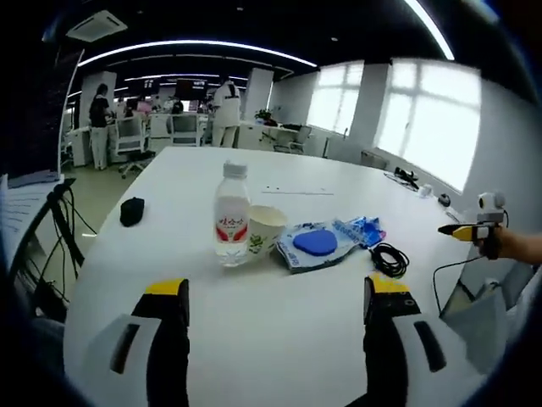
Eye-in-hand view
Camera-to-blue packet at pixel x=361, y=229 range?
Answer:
43.4 centimeters
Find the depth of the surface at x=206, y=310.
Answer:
20.2 centimeters
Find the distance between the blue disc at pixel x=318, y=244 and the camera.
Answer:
36.5 centimeters
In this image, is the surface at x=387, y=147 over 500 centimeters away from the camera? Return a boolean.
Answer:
false
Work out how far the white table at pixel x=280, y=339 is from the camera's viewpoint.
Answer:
18.5 centimeters
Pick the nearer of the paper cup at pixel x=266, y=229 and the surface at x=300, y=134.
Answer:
the paper cup at pixel x=266, y=229
